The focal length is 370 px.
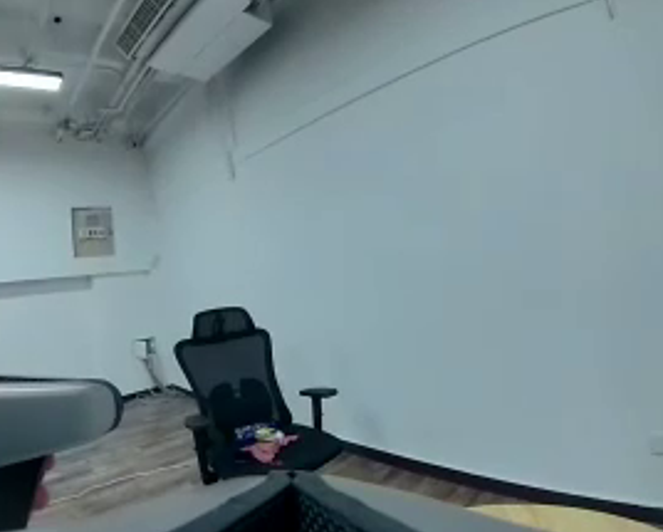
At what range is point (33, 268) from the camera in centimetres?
320.9

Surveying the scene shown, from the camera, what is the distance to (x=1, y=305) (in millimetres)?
2954

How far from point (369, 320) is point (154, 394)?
3.162 m

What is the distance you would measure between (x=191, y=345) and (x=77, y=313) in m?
2.654

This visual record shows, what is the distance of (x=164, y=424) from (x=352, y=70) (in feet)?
10.400

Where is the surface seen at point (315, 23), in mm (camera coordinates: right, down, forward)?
(-78, -1624, 2294)

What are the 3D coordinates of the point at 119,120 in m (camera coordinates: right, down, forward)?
(-2.300, -1.668, 3.648)

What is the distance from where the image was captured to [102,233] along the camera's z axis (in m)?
3.771

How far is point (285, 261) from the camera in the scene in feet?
8.429

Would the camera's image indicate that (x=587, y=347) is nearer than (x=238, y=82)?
Yes

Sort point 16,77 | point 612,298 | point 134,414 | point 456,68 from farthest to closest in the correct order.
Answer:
point 134,414
point 16,77
point 456,68
point 612,298

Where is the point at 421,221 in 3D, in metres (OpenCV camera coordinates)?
(0.454, -0.225, 1.871)

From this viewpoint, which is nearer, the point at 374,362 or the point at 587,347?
the point at 587,347

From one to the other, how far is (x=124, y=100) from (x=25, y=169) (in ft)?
4.533

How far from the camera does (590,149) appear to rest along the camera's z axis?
1338 millimetres

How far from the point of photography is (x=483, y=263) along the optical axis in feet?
5.460

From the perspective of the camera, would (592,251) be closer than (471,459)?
Yes

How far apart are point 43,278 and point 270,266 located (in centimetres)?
264.7

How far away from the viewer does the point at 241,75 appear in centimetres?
285.8

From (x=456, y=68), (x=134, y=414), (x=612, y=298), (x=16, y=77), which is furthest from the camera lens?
(x=134, y=414)

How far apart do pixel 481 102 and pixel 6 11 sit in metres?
3.331

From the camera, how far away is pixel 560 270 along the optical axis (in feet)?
4.723

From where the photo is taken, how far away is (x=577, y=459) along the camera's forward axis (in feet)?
4.459
